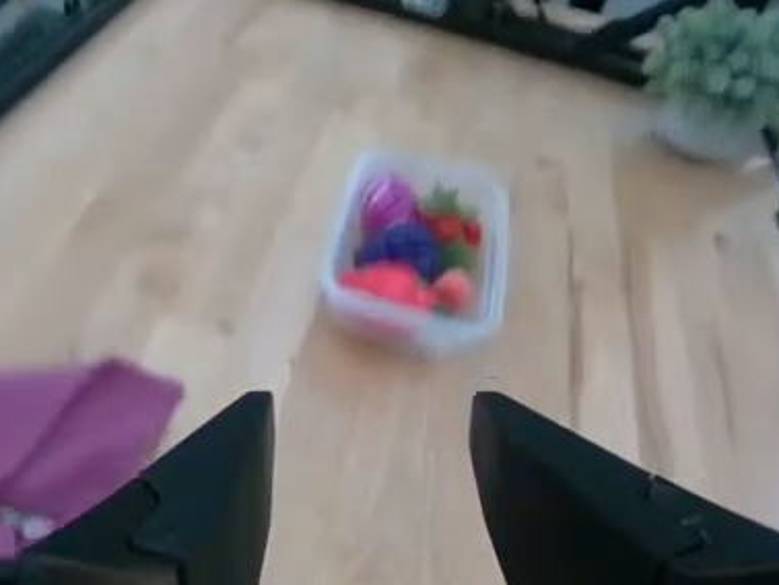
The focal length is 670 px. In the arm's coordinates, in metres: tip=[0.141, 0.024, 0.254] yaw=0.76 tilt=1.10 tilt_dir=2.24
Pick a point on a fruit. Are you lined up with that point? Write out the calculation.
Fruit: at (409, 252)
Spot straight below the gripper: below the image
Error right in the image: about 0.089 m
Error up in the image: about 0.285 m
Image right, in the arm's axes = (cos(yaw), sin(yaw)) = (cos(0.76), sin(0.76)) = (0.725, 0.689)
Image up, in the arm's axes = (-sin(yaw), cos(yaw)) = (-0.689, 0.725)
Move = error right * image right + error up * image up = 0.089 * (0.725, 0.689) + 0.285 * (-0.689, 0.725) = (-0.132, 0.268) m
Goal = tip + move = (0.141, 0.024) + (-0.132, 0.268) = (0.009, 0.292) m
Length of the move = sqrt((-0.132)^2 + 0.268^2) = 0.299 m
Lined up (within 0.02 m)? 0.299 >= 0.02, so no
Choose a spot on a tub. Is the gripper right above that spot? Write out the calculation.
Tub: at (409, 338)
Spot straight below the gripper: below the image
Error right in the image: about 0.090 m
Error up in the image: about 0.225 m
Image right, in the arm's axes = (cos(yaw), sin(yaw)) = (cos(0.76), sin(0.76)) = (0.725, 0.689)
Image up, in the arm's axes = (-sin(yaw), cos(yaw)) = (-0.689, 0.725)
Move = error right * image right + error up * image up = 0.090 * (0.725, 0.689) + 0.225 * (-0.689, 0.725) = (-0.090, 0.225) m
Goal = tip + move = (0.141, 0.024) + (-0.090, 0.225) = (0.051, 0.249) m
Length of the move = sqrt((-0.090)^2 + 0.225^2) = 0.242 m
Lined up (within 0.02 m)? 0.242 >= 0.02, so no
